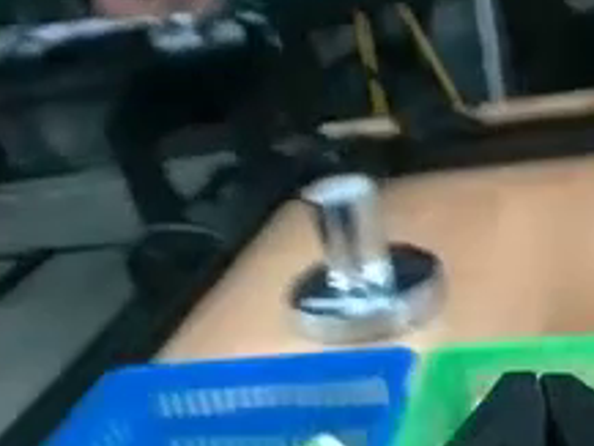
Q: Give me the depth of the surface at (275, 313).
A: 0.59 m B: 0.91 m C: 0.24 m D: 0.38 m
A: A
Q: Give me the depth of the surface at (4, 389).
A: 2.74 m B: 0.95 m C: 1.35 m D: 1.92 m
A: A
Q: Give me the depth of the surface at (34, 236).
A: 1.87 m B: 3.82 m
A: B
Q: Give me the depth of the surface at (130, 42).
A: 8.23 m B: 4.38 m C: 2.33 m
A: C
